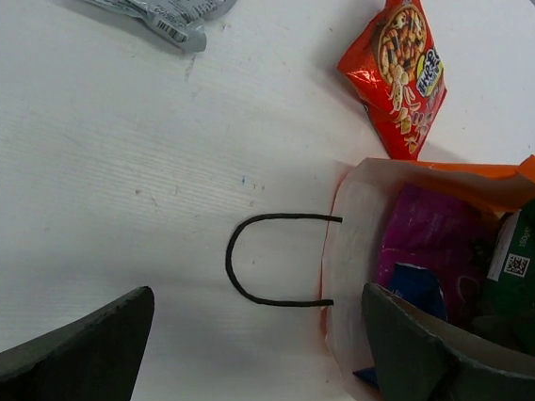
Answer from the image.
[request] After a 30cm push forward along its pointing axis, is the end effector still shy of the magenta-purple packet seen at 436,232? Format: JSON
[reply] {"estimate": false}
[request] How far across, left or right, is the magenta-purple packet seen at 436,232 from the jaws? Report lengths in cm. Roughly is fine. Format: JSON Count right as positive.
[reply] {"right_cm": 15}
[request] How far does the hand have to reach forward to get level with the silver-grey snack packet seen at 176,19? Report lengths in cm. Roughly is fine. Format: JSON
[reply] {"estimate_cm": 17}
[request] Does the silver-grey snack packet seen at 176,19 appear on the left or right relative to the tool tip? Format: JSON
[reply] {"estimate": "left"}
